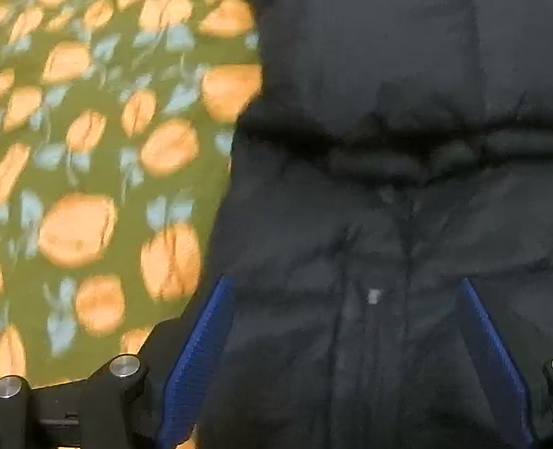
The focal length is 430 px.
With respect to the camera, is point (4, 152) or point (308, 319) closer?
point (308, 319)

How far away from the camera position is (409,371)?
167 mm

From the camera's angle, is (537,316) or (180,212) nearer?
(537,316)

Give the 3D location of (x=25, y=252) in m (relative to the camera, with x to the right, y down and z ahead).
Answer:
(-0.150, 0.021, 0.222)

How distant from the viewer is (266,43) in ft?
0.79

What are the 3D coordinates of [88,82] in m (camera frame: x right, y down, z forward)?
(-0.140, -0.097, 0.277)

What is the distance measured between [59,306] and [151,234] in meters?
0.07

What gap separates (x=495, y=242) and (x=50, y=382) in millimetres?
236

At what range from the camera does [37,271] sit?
0.712 feet

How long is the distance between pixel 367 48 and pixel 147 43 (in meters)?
0.17

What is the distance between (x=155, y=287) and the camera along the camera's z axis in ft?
0.69

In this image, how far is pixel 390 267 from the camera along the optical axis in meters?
0.19

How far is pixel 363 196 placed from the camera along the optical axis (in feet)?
0.70

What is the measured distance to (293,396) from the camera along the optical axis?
0.17m

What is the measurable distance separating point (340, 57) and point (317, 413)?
0.17m

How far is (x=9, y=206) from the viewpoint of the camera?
9.31 inches

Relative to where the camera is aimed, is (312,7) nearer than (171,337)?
No
